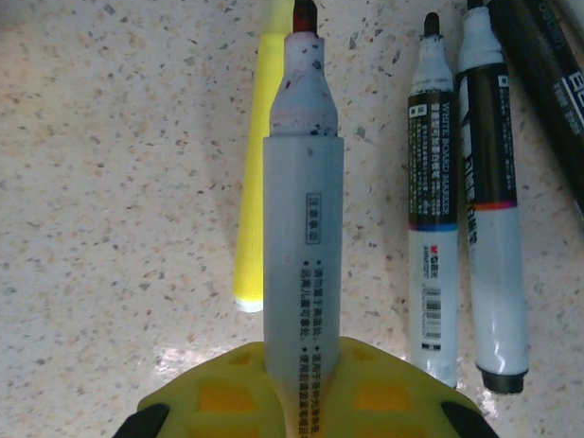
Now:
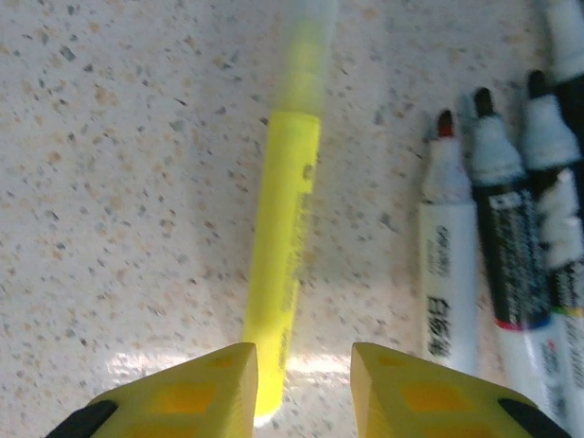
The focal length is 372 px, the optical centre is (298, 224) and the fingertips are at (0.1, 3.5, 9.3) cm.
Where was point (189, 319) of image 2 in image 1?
[198, 227]
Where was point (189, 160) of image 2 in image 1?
[199, 89]
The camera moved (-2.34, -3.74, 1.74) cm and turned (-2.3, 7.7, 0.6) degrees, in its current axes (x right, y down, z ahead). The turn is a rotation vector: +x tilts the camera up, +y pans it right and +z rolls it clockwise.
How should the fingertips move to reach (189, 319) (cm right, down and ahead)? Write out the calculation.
Same point in image 1: (198, 227)
Lens distortion: small
Without the rotation = (198, 227) rotated by (2.3, -7.7, -0.6) degrees = (142, 213)
Shift in y = 213 - 319 = -106 px
Pixels from centre = 213 - 224 = -11 px
Depth = (focal length × move down - pixels from centre × move ahead) / shift = (372 × (-3.74) - (-11) × 1.74) / (-106) = (-1391.28 - (-19.14)) / (-106) = -1372.14 / (-106) = 12.9 cm
Right of the camera = (x - centre x) × depth / focal length = (189 - 298) × 12.9 / 372 = -3.8 cm
Down from the camera = (y - centre y) × depth / focal length = (319 - 224) × 12.9 / 372 = 3.3 cm
From the fingertips = (right, down, depth) - fingertips = (-3.8, 3.3, 12.9) - (0.1, 3.5, 9.3) = (-3.9, -0.2, 3.6) cm
Between the fingers? no
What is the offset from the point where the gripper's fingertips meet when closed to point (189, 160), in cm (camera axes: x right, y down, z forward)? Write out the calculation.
Same point in image 1: (199, 89)
Lens distortion: small
Without the rotation = (199, 89) rotated by (2.3, -7.7, -0.6) degrees = (139, 66)
Shift in y = 66 - 160 = -94 px
Pixels from centre = 66 - 224 = -158 px
Depth = (focal length × move down - pixels from centre × move ahead) / shift = (372 × (-3.74) - (-158) × 1.74) / (-94) = (-1391.28 - (-274.92)) / (-94) = -1116.36 / (-94) = 11.9 cm
Right of the camera = (x - centre x) × depth / focal length = (189 - 298) × 11.9 / 372 = -3.5 cm
Down from the camera = (y - centre y) × depth / focal length = (160 - 224) × 11.9 / 372 = -2.0 cm
From the fingertips = (right, down, depth) - fingertips = (-3.5, -2.0, 11.9) - (0.1, 3.5, 9.3) = (-3.6, -5.5, 2.6) cm
Between the fingers? no
